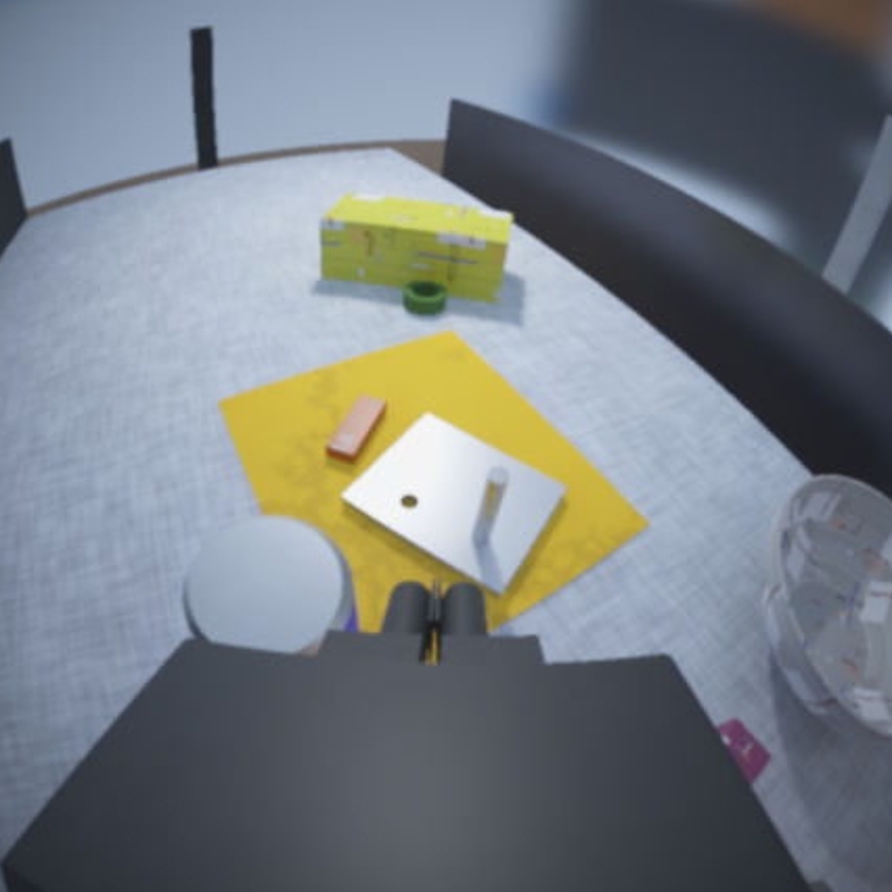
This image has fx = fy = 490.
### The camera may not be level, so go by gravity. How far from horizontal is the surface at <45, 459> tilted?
around 0 deg

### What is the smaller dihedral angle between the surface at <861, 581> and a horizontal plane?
around 35 deg

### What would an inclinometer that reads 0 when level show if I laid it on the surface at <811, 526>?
around 48 deg

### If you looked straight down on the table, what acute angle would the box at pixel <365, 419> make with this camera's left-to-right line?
around 72 deg

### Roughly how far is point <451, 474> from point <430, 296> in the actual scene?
around 26.7 cm

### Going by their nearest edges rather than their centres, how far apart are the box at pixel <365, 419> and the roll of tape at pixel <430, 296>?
around 15.5 cm

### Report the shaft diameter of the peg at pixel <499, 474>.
around 1.3 cm

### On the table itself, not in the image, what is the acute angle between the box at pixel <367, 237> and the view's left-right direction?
around 8 deg

